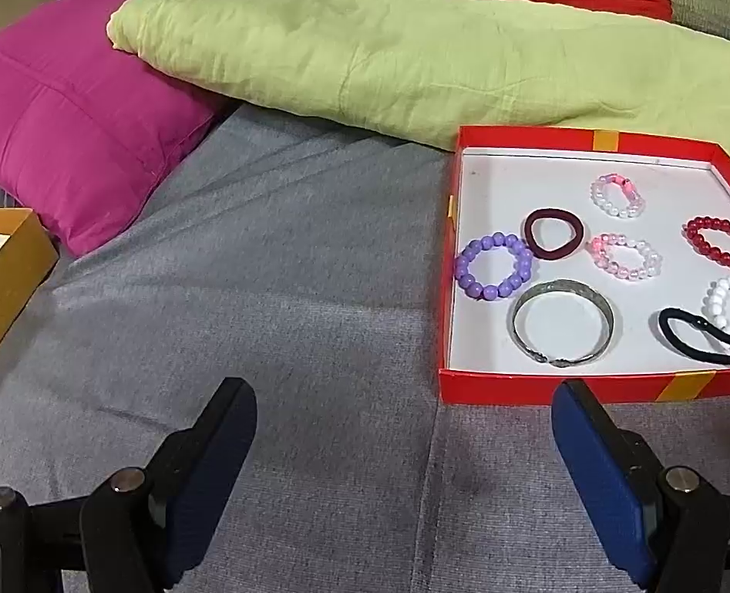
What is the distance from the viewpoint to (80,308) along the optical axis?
0.344m

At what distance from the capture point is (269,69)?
40.4cm

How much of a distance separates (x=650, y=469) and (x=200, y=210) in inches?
15.56

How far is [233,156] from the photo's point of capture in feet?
1.525

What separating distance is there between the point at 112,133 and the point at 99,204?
81 mm

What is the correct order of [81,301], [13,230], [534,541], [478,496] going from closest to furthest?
[534,541]
[478,496]
[81,301]
[13,230]

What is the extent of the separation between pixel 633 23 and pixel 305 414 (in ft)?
1.777

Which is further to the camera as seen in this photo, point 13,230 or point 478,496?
point 13,230

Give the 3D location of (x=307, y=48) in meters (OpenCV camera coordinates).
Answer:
(-0.057, -0.229, 0.395)

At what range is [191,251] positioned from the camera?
0.362 meters

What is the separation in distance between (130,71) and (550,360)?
1.625 feet

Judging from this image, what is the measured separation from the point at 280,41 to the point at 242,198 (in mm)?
154

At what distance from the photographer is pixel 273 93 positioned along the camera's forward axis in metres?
0.421

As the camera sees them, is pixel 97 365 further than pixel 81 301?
No

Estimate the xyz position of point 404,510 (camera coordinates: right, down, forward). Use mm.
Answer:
(17, 101, 207)

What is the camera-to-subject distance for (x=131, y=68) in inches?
17.04

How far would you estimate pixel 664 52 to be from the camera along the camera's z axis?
0.401 m

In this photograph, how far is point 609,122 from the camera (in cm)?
39.2

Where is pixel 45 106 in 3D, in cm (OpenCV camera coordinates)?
(-34.8, -19.2, 39.1)

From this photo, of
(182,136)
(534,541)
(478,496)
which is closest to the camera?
(534,541)

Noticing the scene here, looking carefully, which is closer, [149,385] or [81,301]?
[149,385]

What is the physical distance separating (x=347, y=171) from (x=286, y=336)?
0.622 ft

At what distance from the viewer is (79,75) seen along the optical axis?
41.2 cm
